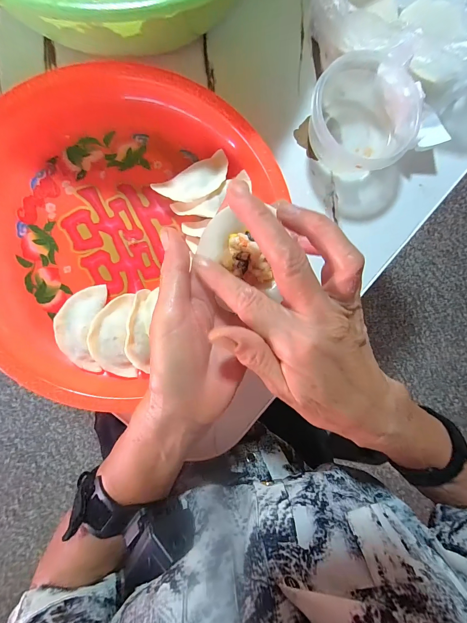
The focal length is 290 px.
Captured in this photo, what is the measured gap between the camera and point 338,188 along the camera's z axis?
12.09 inches

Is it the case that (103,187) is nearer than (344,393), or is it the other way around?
(344,393)

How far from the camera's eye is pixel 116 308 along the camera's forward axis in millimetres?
260

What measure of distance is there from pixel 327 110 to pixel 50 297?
33.1 centimetres

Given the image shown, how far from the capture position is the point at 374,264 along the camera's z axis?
31.3 centimetres

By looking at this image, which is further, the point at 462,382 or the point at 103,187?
the point at 462,382

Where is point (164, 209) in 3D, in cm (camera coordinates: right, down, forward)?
(-6.7, -9.9, 28.2)

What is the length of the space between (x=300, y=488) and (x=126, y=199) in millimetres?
292

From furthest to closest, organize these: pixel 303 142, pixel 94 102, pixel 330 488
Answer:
pixel 303 142
pixel 94 102
pixel 330 488

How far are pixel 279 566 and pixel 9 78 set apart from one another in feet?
1.46

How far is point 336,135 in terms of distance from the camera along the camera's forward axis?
30.2 cm

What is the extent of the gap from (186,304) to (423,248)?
1090 millimetres

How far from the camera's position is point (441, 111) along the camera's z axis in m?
0.32

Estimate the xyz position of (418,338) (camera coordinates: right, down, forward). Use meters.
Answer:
(0.649, 0.094, 1.015)

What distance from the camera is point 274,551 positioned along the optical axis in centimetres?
18.3

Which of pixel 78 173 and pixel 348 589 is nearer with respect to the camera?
pixel 348 589

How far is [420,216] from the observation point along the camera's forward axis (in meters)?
0.31

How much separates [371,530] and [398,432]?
69mm

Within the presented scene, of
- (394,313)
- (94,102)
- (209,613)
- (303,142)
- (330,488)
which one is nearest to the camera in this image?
(209,613)

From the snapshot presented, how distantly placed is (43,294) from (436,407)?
1220mm

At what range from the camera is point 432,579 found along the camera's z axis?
0.17m

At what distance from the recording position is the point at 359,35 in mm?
257

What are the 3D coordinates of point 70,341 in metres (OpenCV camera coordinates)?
(-0.146, 0.027, 0.259)
